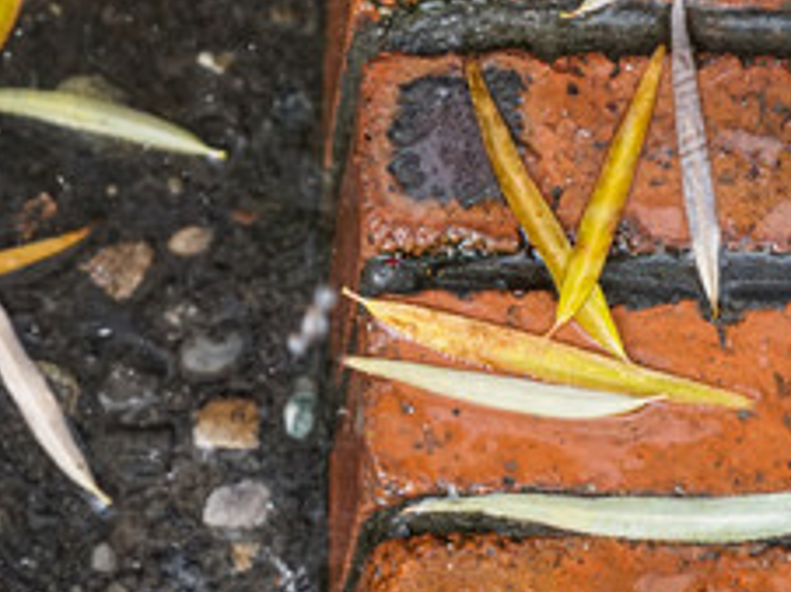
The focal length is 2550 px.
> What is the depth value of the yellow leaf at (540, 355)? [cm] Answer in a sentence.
From the lens, the yellow leaf at (540, 355) is about 65.9 centimetres away.
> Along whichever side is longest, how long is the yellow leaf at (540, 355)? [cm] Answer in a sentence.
The true length of the yellow leaf at (540, 355), not its pixel size, is 10.7 centimetres.
